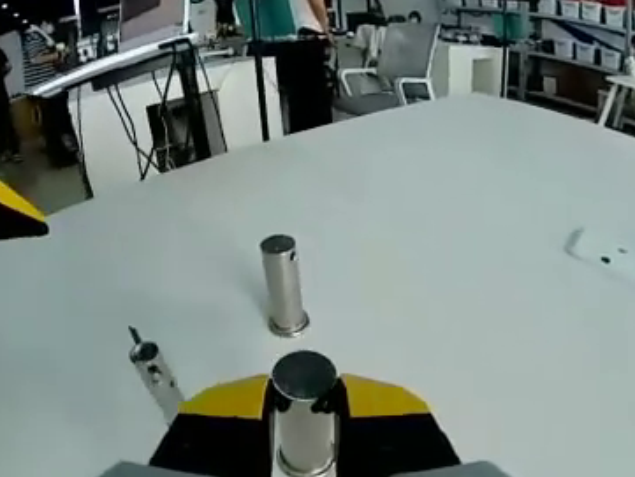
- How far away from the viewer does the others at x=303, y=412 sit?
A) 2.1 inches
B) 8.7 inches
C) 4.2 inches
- C)
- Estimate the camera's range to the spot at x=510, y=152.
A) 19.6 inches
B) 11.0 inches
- A)
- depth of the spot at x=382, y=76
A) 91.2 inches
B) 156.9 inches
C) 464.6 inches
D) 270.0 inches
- A)
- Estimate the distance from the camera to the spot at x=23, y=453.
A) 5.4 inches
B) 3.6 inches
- A)
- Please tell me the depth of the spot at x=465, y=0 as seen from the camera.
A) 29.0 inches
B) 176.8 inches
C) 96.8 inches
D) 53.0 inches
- B)
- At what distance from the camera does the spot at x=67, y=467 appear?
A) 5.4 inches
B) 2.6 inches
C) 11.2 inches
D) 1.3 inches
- A)
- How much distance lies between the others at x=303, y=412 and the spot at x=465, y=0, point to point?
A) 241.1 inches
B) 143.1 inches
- A)
